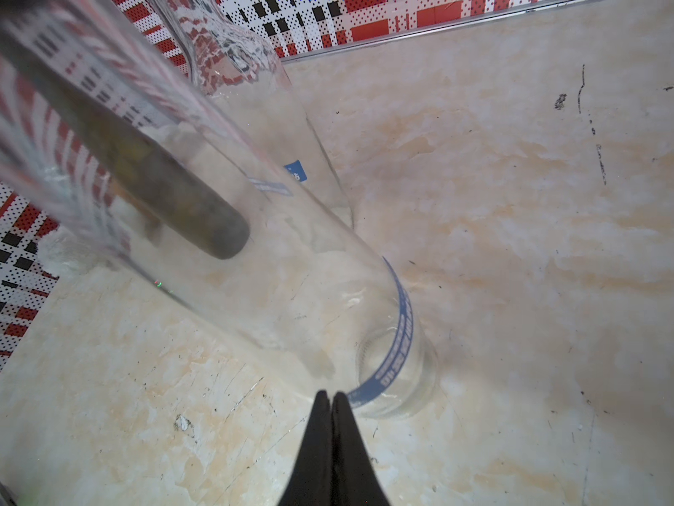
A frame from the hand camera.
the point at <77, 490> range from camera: 12.3 inches
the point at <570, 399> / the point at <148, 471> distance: 15.5 inches
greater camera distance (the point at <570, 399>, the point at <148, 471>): the point at <148, 471>
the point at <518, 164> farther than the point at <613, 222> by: 1.9 inches
